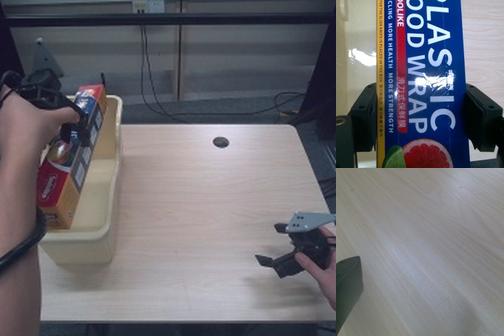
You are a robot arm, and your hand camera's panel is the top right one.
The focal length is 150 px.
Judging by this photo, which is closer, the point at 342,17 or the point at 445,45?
the point at 445,45

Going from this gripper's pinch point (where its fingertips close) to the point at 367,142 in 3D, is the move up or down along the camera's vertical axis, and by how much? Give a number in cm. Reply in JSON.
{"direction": "down", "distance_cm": 2.2}

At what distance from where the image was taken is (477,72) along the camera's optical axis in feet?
1.46

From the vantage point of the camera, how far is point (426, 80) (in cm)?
8.9

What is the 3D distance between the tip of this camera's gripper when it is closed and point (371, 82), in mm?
272

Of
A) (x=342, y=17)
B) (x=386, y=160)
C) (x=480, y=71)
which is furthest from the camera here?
(x=480, y=71)

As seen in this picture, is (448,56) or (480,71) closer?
(448,56)

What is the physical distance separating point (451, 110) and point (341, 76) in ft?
0.91

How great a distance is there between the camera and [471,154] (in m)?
0.44

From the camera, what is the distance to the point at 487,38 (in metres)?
0.45

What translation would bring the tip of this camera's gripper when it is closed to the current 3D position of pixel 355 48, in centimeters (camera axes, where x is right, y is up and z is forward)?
(-15.2, 9.1, 23.3)

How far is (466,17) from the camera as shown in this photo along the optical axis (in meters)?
0.43

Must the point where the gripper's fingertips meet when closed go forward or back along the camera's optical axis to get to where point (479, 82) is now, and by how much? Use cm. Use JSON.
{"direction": "forward", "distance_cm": 33.6}

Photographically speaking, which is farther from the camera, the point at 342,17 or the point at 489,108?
the point at 342,17

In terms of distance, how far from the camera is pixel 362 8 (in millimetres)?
351

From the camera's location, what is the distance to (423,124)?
0.09 m

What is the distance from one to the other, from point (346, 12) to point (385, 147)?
35.1 cm

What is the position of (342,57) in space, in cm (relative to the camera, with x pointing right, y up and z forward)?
(-16.9, 5.7, 31.0)

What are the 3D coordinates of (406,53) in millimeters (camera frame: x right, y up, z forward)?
(-8, 18, 89)

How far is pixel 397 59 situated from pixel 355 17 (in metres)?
0.33

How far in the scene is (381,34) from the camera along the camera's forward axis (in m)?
0.09

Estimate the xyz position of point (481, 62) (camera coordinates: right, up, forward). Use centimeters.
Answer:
(17.1, 6.0, 44.9)

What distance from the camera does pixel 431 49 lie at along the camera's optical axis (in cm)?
9.2

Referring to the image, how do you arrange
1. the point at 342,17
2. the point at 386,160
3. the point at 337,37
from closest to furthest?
1. the point at 386,160
2. the point at 337,37
3. the point at 342,17

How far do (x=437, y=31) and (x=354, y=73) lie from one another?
11.87 inches

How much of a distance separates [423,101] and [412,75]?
1.7 centimetres
